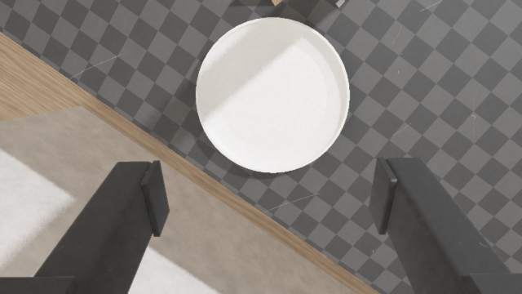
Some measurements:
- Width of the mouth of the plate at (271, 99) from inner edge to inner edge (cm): 20.1 centimeters
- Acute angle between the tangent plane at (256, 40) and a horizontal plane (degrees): 15°
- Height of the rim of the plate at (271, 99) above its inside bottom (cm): 1.4 centimeters
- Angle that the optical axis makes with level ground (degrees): 75°
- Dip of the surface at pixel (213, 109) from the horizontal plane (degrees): 19°
